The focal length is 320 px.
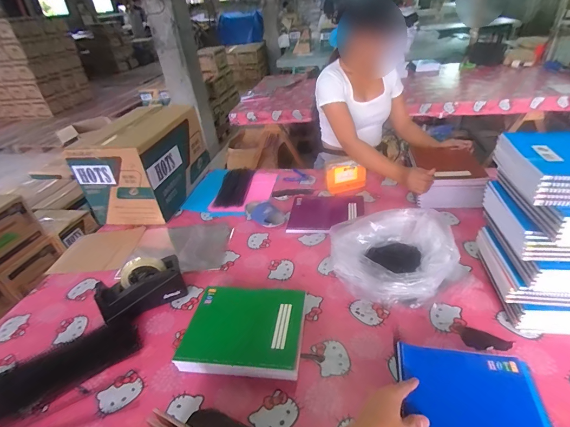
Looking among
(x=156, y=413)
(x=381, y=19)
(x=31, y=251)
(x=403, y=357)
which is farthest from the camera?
(x=31, y=251)

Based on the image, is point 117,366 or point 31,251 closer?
point 117,366

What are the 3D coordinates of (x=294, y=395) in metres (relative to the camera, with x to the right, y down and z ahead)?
(0.018, 0.349, 0.626)

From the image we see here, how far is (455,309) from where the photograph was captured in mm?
738

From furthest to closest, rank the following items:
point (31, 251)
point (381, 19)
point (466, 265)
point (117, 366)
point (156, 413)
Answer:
point (31, 251) > point (381, 19) > point (466, 265) > point (117, 366) > point (156, 413)

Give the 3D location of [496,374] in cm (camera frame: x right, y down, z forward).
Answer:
(35.8, 27.3, 53.9)

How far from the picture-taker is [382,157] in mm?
1244

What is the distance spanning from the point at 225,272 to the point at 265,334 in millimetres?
291

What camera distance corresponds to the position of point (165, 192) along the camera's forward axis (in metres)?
1.188

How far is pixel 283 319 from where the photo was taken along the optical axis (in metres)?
0.711

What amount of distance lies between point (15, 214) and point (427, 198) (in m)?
2.317

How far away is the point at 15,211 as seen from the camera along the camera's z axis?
1.976m

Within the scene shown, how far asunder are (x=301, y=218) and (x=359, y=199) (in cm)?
23.6

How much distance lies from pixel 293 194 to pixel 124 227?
0.635 meters

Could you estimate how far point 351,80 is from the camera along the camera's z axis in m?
1.262

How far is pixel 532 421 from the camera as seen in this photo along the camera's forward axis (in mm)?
478

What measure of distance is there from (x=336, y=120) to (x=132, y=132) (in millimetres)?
776

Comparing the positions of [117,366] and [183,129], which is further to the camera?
[183,129]

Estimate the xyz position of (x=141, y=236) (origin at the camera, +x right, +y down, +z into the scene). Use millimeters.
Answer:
(-495, 78, 1135)

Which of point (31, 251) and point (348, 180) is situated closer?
point (348, 180)

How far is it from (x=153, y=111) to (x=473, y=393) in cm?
138.3

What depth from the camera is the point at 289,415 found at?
1.970ft

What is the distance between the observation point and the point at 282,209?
115.6cm
